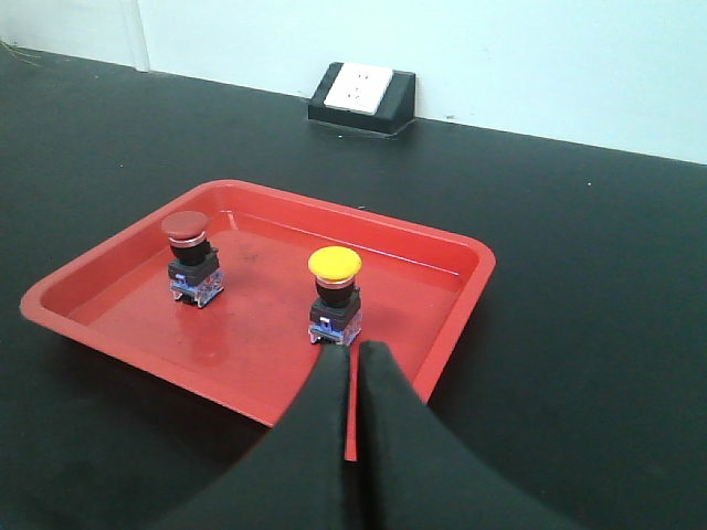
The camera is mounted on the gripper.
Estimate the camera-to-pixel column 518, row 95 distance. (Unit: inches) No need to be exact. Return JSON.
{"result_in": 31}
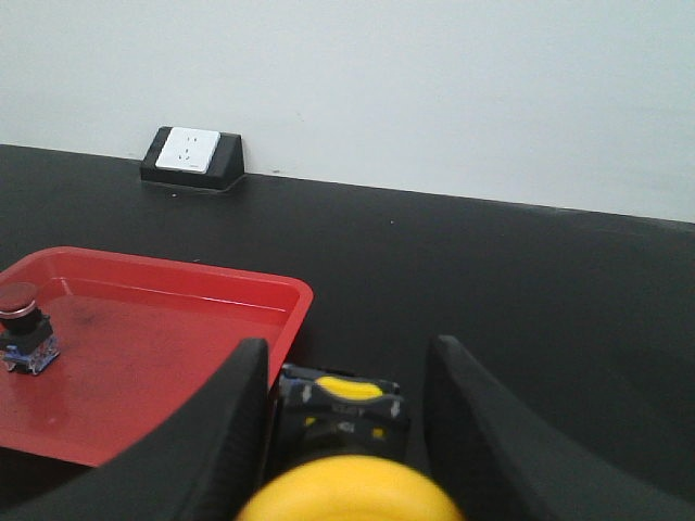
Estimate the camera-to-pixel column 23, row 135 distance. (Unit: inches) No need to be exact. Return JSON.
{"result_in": 40}
